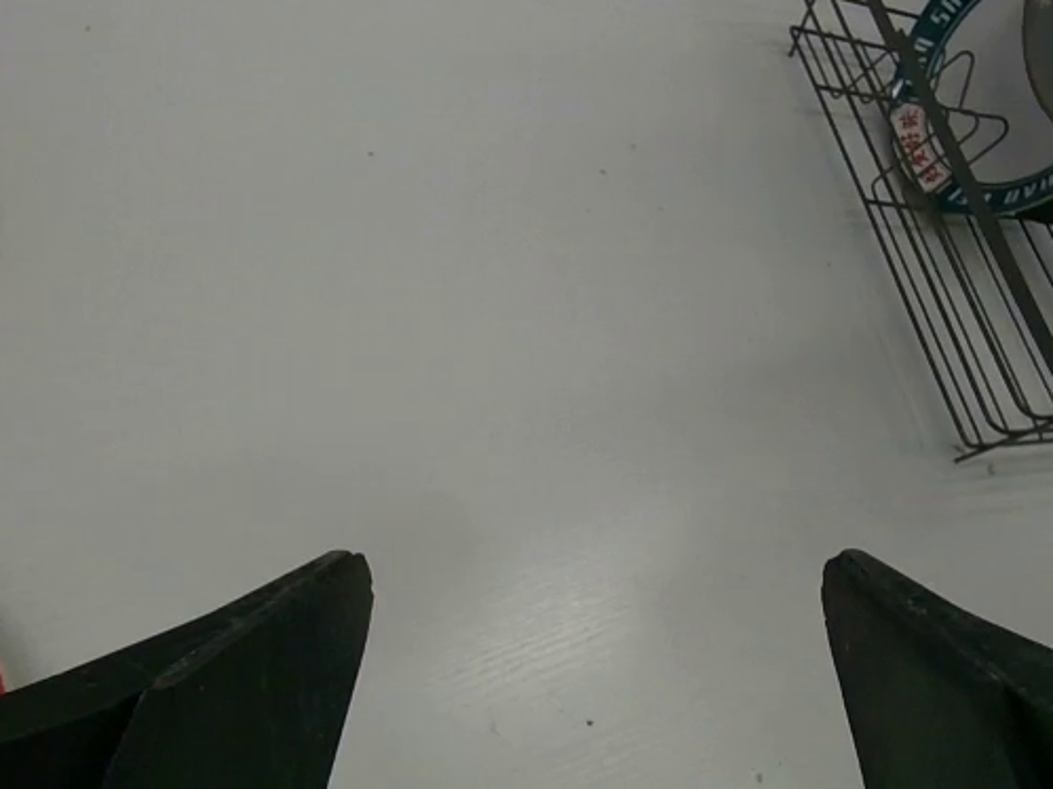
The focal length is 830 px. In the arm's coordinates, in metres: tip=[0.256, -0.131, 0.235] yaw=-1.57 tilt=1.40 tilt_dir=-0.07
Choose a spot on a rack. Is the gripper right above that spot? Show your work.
Rack: pixel (1051, 351)
Spot straight below the gripper: (410, 754)
Gap right in the image ~ 0.304 m
Gap up in the image ~ 0.209 m
Image right, in the arm's axes = (cos(yaw), sin(yaw)) = (cos(-1.57), sin(-1.57)) = (0.001, -1.000)
Image up, in the arm's axes = (-sin(yaw), cos(yaw)) = (1.000, 0.001)
Move = gap right * image right + gap up * image up = 0.304 * (0.001, -1.000) + 0.209 * (1.000, 0.001) = (0.209, -0.304) m
Goal = tip + move = (0.256, -0.131) + (0.209, -0.304) = (0.465, -0.435) m
Distance to move = sqrt(0.209**2 + (-0.304)**2) = 0.369 m
Lined up (within 0.02 m)? 0.369 >= 0.02, so no
